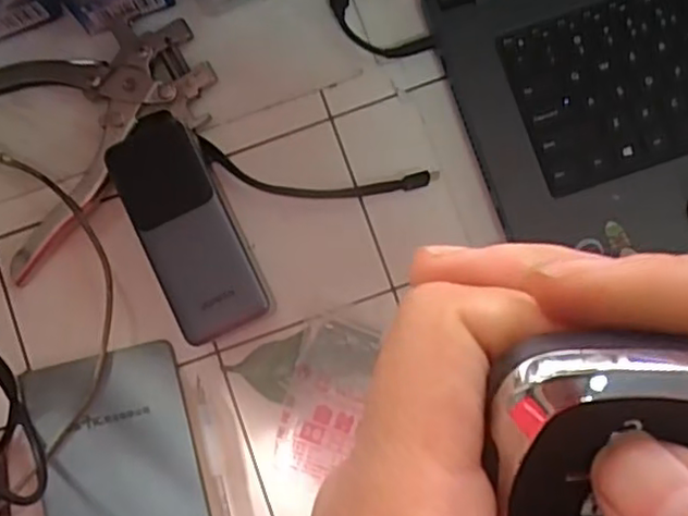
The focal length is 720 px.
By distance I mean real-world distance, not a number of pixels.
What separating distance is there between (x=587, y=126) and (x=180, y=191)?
248 mm

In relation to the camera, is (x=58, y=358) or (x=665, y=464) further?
(x=58, y=358)

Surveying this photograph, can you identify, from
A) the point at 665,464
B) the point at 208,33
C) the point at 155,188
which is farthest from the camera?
the point at 208,33

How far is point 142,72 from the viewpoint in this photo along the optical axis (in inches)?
17.69

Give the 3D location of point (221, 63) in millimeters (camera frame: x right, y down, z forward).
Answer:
(-79, -125, 457)

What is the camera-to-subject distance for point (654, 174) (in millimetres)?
440

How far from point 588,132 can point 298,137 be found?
17.9 centimetres

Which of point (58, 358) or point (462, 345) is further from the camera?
point (58, 358)

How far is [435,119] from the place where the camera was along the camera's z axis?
0.461 m

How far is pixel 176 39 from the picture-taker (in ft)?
1.475

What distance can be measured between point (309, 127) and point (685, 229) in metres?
0.237

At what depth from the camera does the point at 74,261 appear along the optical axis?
452 mm

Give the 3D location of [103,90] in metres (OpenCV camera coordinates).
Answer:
(-0.153, -0.106, 0.450)

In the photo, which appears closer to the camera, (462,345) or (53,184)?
(462,345)

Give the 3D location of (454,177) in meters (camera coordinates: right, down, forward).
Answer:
(0.070, -0.051, 0.456)

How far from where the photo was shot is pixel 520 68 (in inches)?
17.52

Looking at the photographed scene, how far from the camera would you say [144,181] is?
412mm

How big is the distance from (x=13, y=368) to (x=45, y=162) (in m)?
0.133

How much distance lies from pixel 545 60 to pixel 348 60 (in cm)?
12.3

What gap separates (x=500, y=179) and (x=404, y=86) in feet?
0.284

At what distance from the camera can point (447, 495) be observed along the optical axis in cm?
10.4

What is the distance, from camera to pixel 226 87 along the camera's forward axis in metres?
0.458

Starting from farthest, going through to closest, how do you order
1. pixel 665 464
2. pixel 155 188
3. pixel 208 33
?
pixel 208 33 > pixel 155 188 > pixel 665 464
